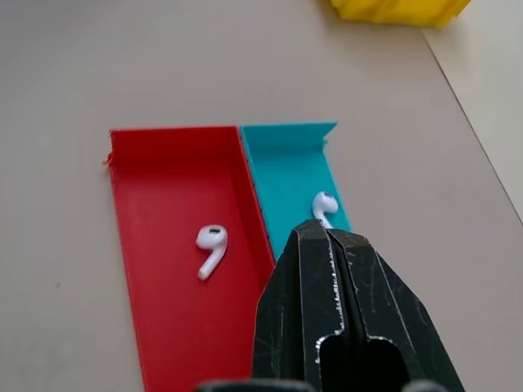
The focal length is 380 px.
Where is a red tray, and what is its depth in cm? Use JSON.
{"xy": [180, 180], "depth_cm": 23.3}
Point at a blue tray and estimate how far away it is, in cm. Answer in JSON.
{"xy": [275, 145], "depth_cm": 25.9}
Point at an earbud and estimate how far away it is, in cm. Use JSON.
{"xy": [212, 237], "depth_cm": 21.8}
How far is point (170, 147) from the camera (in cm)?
22.3
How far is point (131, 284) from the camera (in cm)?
20.0
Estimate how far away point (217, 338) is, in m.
0.206
